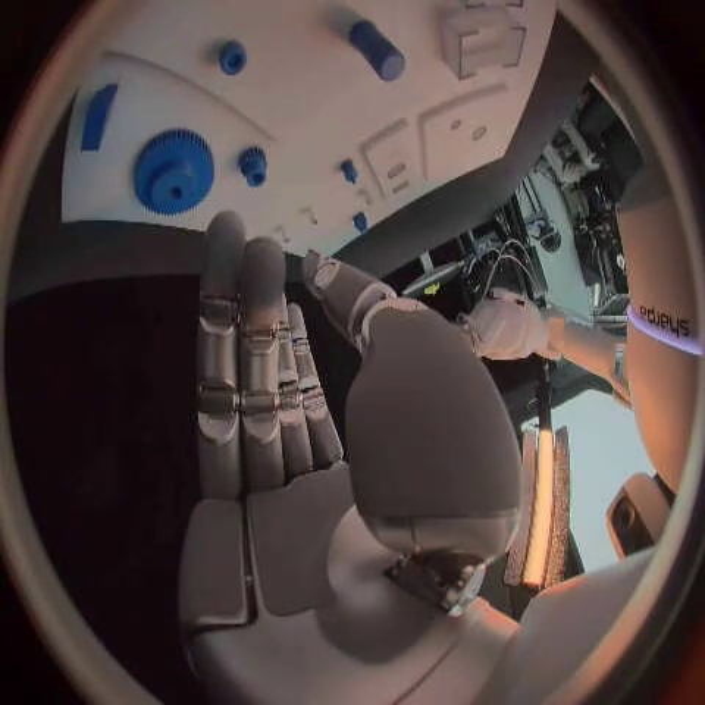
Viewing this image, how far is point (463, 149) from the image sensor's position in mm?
189

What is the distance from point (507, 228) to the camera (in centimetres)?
51.3

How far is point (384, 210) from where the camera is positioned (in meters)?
0.30

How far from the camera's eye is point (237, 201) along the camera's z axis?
0.522 ft

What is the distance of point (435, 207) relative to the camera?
351mm

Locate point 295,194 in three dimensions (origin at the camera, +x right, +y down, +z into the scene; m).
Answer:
(-0.057, -0.141, 0.191)

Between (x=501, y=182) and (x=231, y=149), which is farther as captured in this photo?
(x=501, y=182)

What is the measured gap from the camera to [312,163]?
16.1 cm

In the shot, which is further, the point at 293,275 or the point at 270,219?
the point at 293,275

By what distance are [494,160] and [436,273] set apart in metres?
1.36

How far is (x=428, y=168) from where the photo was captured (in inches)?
8.57

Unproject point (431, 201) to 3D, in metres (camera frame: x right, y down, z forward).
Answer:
(0.162, -0.233, 0.322)

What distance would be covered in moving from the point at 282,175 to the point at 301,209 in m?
0.06

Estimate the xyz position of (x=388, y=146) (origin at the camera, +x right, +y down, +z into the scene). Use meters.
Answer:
(0.043, -0.172, 0.162)

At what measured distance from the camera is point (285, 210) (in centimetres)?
20.7

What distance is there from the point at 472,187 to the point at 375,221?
8.62 inches

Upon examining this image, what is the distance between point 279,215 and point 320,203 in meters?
0.05

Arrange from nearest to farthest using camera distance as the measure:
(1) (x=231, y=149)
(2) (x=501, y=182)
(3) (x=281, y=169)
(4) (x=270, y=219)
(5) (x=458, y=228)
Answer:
(1) (x=231, y=149) < (3) (x=281, y=169) < (4) (x=270, y=219) < (2) (x=501, y=182) < (5) (x=458, y=228)

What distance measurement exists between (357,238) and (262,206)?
22.2 centimetres

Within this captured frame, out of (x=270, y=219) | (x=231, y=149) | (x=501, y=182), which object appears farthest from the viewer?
(x=501, y=182)

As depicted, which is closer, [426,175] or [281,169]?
[281,169]

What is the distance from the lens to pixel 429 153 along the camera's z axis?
0.19 m

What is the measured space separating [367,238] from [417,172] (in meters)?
0.17
